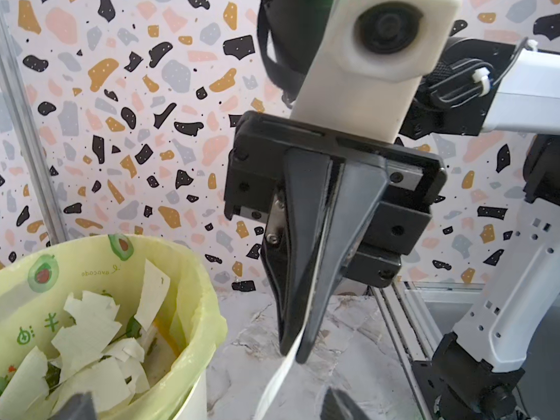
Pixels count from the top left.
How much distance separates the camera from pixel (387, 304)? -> Approximately 30.3 inches
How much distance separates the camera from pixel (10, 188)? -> Approximately 23.7 inches
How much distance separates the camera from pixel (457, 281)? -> Approximately 33.1 inches
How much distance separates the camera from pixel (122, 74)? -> Approximately 24.3 inches
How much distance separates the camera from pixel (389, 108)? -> Approximately 6.7 inches
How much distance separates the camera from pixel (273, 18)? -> Approximately 8.2 inches
